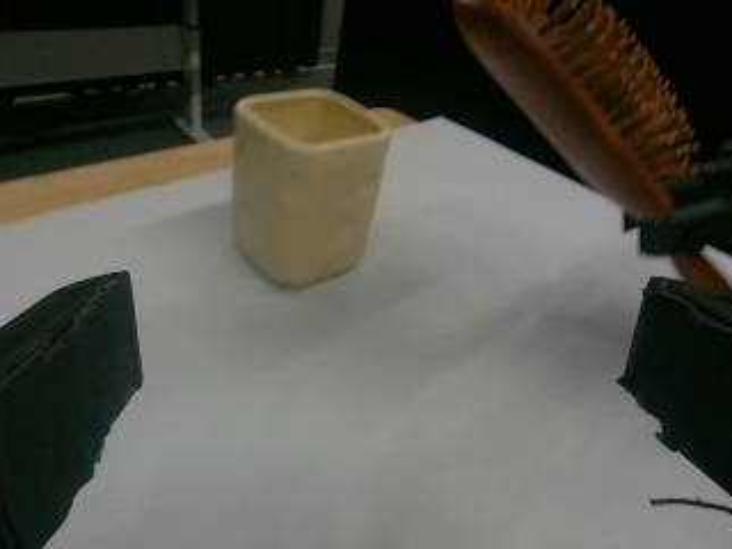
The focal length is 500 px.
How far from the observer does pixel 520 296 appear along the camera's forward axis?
15.54 inches

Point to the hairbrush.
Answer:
[584, 97]

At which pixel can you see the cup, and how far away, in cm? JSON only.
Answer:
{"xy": [309, 181], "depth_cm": 29.3}

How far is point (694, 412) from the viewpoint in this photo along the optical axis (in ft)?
0.26

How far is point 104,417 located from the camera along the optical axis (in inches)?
3.02

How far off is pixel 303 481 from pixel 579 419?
17.4 cm

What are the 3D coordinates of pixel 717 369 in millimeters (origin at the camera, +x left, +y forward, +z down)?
(-52, 76, 14)

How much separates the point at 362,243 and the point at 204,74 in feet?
7.14

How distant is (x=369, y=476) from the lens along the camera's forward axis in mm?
253

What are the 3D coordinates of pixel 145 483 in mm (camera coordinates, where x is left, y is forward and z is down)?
(105, 228, 99)

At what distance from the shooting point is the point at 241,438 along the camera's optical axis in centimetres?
25.7

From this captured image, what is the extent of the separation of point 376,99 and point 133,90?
1.18 metres

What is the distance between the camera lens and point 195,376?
0.921 feet

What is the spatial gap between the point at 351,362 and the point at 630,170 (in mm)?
183

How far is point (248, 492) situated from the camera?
235 mm

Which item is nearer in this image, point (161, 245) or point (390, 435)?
point (390, 435)

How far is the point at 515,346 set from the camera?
349mm

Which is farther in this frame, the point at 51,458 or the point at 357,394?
the point at 357,394

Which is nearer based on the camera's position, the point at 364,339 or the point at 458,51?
the point at 364,339
